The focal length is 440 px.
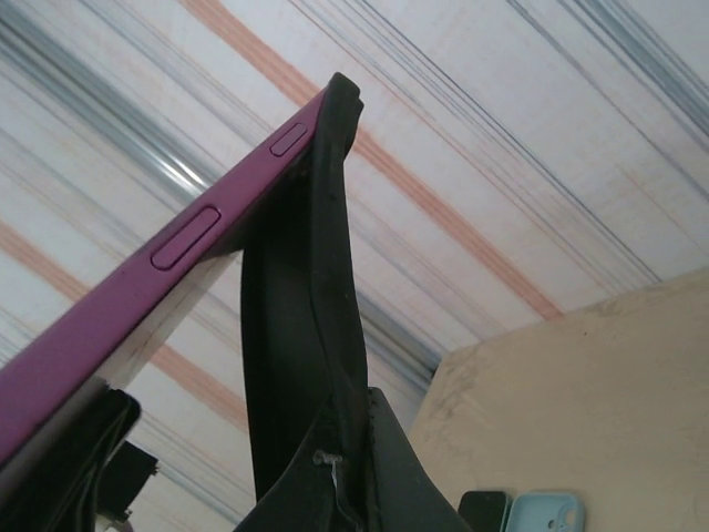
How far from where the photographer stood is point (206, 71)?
58.3cm

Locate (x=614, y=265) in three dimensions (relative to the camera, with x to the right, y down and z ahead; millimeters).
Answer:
(294, 2, 486)

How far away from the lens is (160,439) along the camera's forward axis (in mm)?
597

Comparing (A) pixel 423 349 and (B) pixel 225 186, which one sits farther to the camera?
(A) pixel 423 349

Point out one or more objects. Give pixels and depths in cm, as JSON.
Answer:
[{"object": "small dark phone", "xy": [484, 512], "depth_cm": 43.9}, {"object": "light blue case", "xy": [543, 512], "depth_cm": 38.9}]

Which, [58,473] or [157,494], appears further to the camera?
[157,494]

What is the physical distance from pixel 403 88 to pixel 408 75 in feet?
0.049

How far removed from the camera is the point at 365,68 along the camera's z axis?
0.469m

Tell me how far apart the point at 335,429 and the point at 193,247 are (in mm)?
46

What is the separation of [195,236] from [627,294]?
53.8cm

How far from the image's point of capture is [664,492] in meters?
0.325

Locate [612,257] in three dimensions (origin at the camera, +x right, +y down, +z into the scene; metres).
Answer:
(0.289, -0.006, 0.481)

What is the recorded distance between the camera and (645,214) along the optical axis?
0.429 metres

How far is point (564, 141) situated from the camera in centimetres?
41.9

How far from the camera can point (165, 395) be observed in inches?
24.40

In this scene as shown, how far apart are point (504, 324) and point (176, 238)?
623 millimetres

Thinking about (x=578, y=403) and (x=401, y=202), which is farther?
(x=401, y=202)

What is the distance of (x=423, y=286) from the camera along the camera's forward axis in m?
0.680
